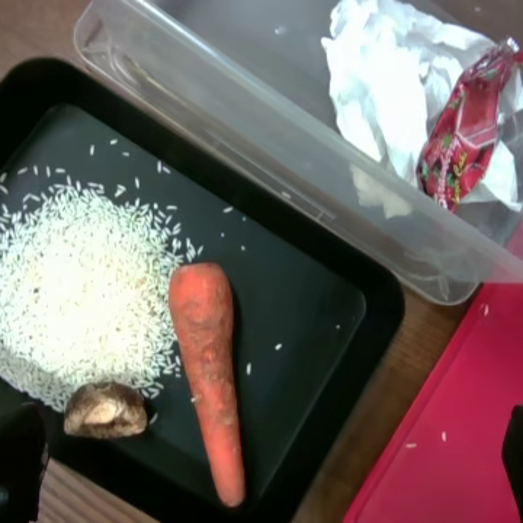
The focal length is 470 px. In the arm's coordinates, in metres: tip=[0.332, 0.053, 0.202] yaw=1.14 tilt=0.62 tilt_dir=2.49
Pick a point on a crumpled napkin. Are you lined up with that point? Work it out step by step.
Crumpled napkin: at (397, 80)
Spot straight below the gripper: (228, 366)
Offset right in the picture ≈ 0.100 m
Offset up in the picture ≈ 0.176 m
Picture right, in the arm's axes = (cos(yaw), sin(yaw)) = (cos(1.14), sin(1.14)) = (0.418, 0.909)
Picture up, in the arm's axes = (-sin(yaw), cos(yaw)) = (-0.909, 0.418)
Move = offset right × picture right + offset up × picture up = 0.100 × (0.418, 0.909) + 0.176 × (-0.909, 0.418) = (-0.118, 0.164) m
Target = tip + move = (0.332, 0.053) + (-0.118, 0.164) = (0.214, 0.217) m
Length of the move = √((-0.118)² + 0.164²) = 0.202 m
Lined up (within 0.02 m)? 0.202 ≥ 0.02, so no
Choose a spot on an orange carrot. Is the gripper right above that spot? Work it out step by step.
Orange carrot: at (209, 369)
Spot straight below the gripper: (228, 366)
Offset right in the picture ≈ -0.011 m
Offset up in the picture ≈ -0.002 m
Picture right, in the arm's axes = (cos(yaw), sin(yaw)) = (cos(1.14), sin(1.14)) = (0.418, 0.909)
Picture up, in the arm's axes = (-sin(yaw), cos(yaw)) = (-0.909, 0.418)
Move = offset right × picture right + offset up × picture up = -0.011 × (0.418, 0.909) + (-0.002) × (-0.909, 0.418) = (-0.003, -0.011) m
Target = tip + move = (0.332, 0.053) + (-0.003, -0.011) = (0.329, 0.042) m
Length of the move = √((-0.003)² + (-0.011)²) = 0.011 m
Lined up (within 0.02 m)? 0.011 < 0.02, so yes
